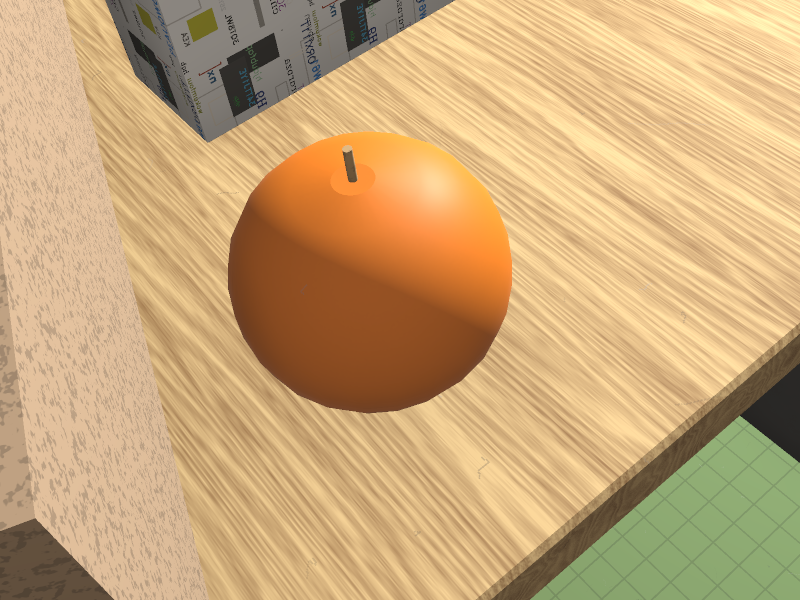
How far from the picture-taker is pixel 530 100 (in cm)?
34.8

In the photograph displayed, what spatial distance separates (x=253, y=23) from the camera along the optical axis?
0.330 meters

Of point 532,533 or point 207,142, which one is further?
point 207,142

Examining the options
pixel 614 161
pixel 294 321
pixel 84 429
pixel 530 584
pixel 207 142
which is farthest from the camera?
pixel 207 142

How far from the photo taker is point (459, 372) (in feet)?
0.781

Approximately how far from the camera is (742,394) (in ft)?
0.896

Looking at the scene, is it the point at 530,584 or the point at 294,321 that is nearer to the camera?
the point at 294,321

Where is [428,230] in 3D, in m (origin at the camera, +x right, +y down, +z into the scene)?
(0.007, -0.017, 0.220)

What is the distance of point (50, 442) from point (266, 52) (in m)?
0.230

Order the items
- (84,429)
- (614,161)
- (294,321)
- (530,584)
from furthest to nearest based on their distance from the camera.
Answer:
(614,161), (530,584), (294,321), (84,429)

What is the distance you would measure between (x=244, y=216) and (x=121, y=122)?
15.2cm

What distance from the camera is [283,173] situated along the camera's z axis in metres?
0.236

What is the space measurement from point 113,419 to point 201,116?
17.1 centimetres

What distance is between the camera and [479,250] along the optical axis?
227mm

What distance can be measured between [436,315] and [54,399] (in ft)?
0.314

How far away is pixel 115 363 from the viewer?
0.224m

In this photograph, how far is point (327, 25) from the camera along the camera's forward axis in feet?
1.160

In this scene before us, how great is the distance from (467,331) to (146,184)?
0.166 meters

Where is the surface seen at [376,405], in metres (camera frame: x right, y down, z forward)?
(-0.006, 0.028, 0.238)

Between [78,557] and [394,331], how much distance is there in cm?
10.0

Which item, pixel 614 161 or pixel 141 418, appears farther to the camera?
pixel 614 161

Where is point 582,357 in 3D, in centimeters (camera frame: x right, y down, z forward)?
(5.5, 1.7, 27.3)

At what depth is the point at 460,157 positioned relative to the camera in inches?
13.07
